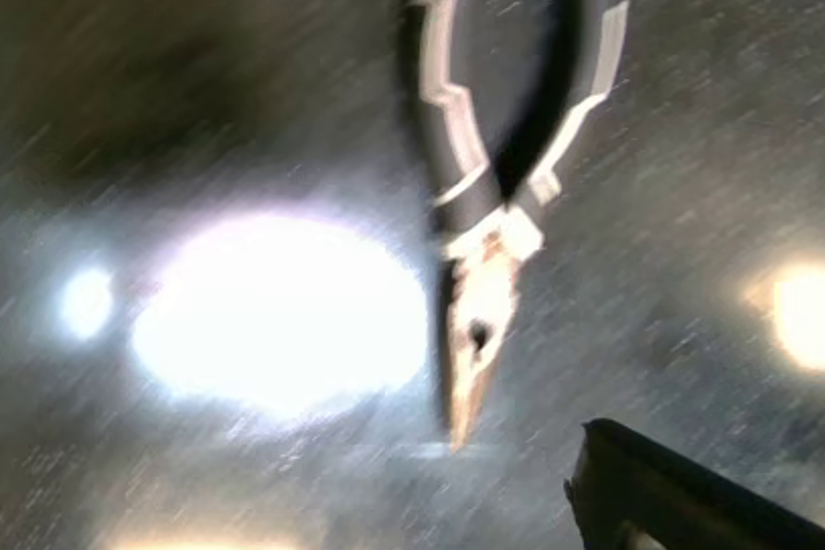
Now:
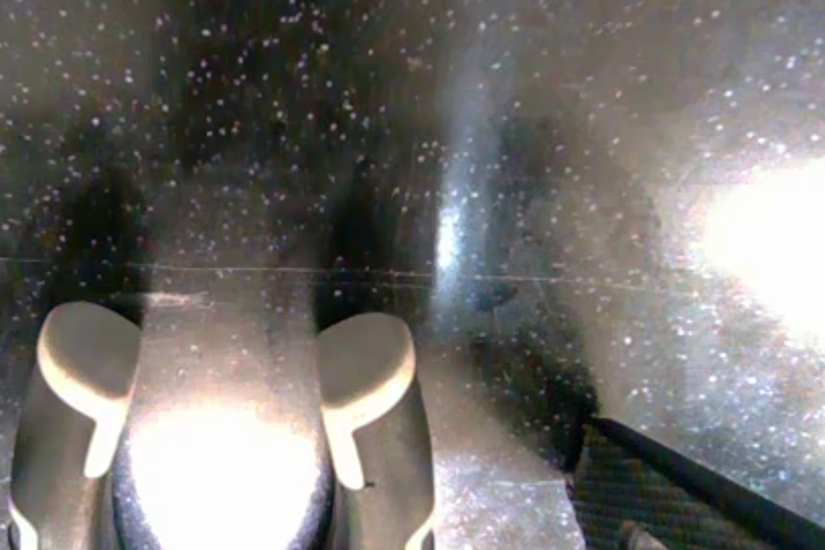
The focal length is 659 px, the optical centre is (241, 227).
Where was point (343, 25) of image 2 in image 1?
out of view
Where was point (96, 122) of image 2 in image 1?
out of view
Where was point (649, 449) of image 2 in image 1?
on the gripper
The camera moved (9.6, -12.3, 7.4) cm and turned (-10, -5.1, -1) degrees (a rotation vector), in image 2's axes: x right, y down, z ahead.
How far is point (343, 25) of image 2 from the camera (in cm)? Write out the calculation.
Same point in image 1: out of view, so can't triangulate
Depth by eye ≈ 7.3 cm
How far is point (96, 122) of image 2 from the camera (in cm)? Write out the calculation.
Same point in image 1: out of view, so can't triangulate
Depth by eye ≈ 7.7 cm
